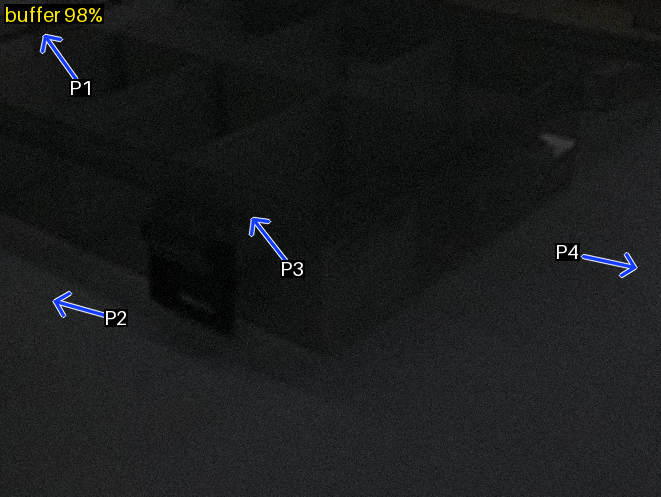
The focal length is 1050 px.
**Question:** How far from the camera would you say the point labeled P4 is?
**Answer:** 11.4 inches.

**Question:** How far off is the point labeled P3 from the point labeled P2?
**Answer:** 2.9 inches.

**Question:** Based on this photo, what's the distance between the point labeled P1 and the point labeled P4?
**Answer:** 8.8 inches.

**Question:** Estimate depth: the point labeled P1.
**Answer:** 15.1 inches.

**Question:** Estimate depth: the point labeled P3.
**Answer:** 9.7 inches.

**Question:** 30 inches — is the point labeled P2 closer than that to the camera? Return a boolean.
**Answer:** True

